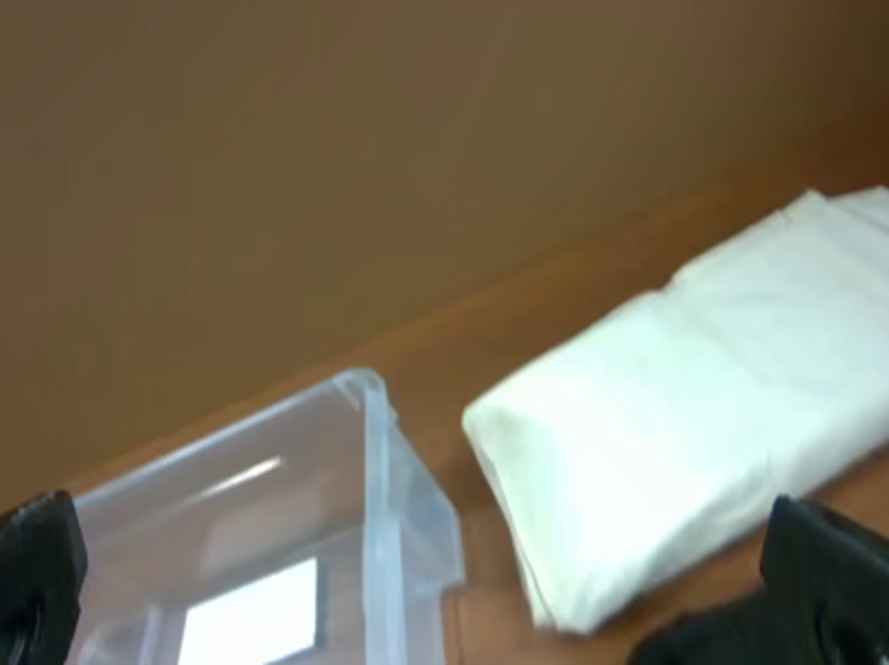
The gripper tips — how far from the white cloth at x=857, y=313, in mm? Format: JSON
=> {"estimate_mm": 411}
